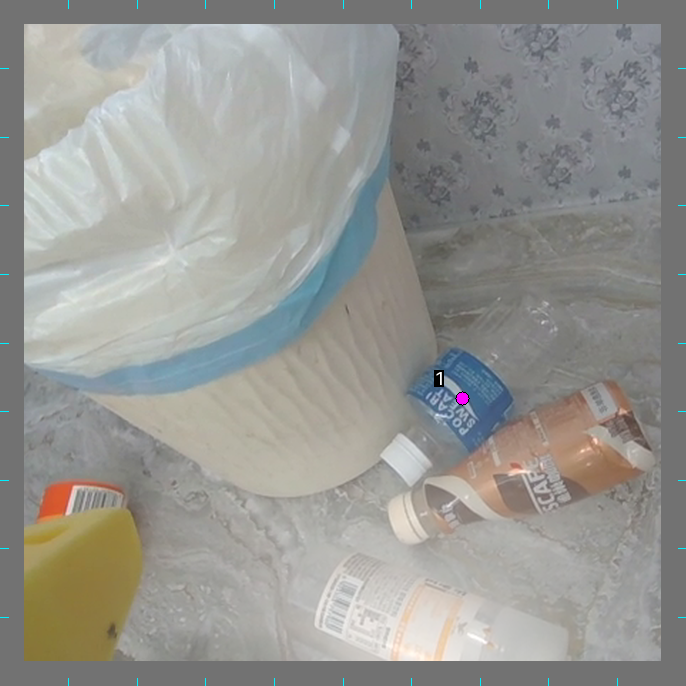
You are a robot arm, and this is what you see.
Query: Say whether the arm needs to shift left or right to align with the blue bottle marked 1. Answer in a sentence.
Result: To center on the blue bottle marked 1, the arm must translate right.
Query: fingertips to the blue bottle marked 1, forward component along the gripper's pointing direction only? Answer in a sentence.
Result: The axial distance from the jaws to the blue bottle marked 1 is 9.1 in.
